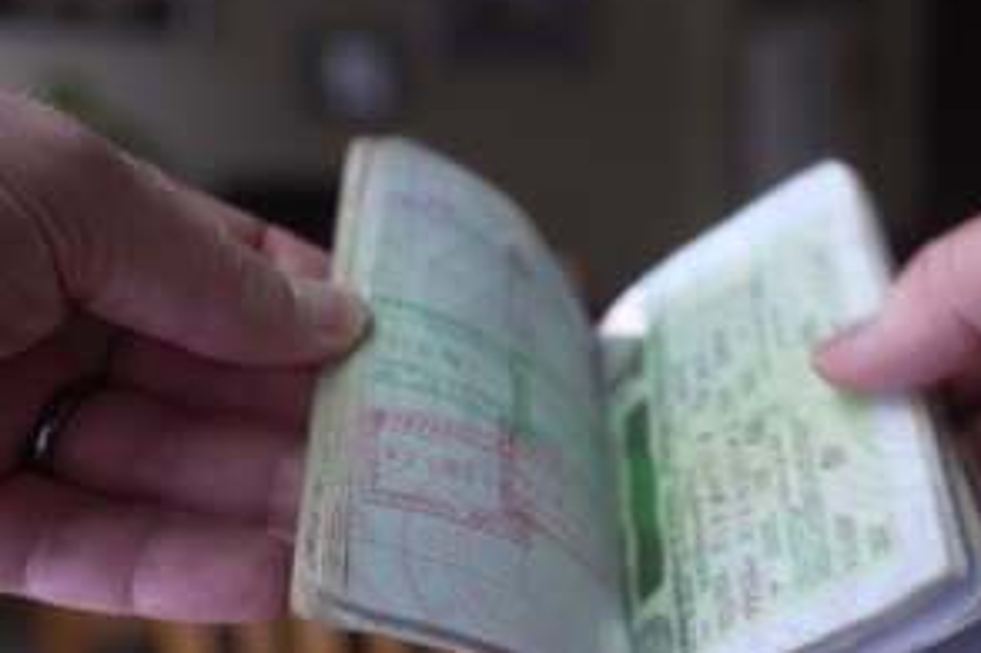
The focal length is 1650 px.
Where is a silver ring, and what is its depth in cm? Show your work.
Pixel: (55, 423)
Edge pixels: (28, 467), (88, 376)
Apparent span = √((88 − 28)² + (467 − 376)²) = 109 px
True span ≈ 2.2 cm
Distance = focal length × true span ÷ apparent span = 1650 × 2.2 ÷ 109 = 33.3 cm
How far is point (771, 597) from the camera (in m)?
0.297
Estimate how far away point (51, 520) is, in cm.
33.1
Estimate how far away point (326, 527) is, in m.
0.280
